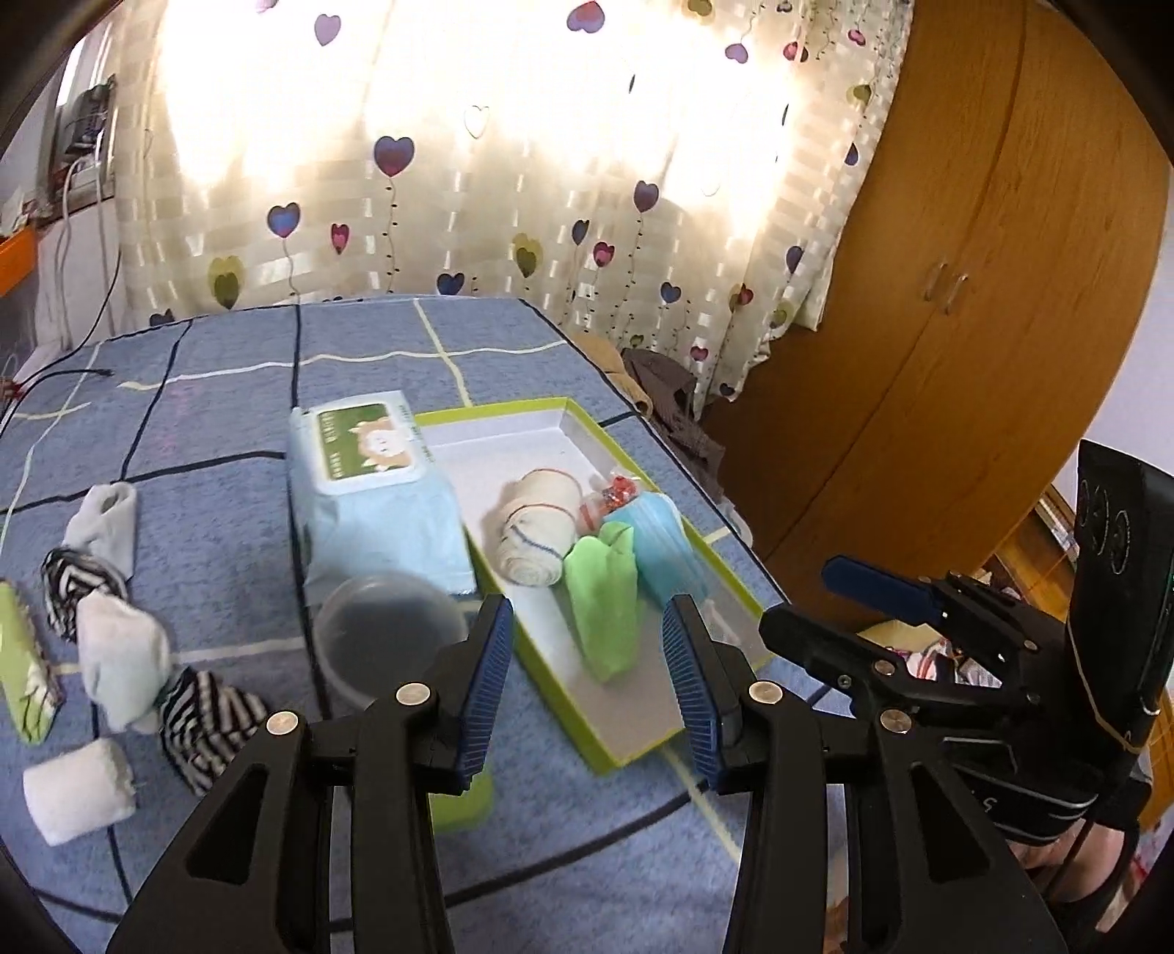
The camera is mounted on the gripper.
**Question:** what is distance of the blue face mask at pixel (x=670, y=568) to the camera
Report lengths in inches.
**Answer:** 11.4 inches

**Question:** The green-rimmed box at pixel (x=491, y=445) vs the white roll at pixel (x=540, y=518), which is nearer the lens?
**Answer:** The white roll

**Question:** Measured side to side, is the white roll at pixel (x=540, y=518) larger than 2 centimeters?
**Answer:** Yes

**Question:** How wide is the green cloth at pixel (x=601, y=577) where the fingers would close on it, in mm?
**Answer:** 41 millimeters

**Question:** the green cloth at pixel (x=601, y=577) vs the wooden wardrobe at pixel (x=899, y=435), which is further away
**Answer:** The wooden wardrobe

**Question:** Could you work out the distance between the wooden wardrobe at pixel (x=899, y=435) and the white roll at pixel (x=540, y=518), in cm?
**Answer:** 86.4 centimeters

